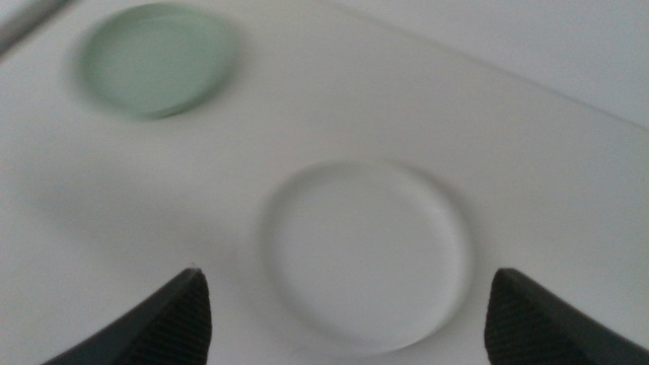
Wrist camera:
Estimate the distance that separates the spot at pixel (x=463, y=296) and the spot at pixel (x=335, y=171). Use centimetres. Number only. 16.4
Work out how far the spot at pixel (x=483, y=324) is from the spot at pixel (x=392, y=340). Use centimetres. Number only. 7.5
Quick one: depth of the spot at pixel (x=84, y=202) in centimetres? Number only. 45.1
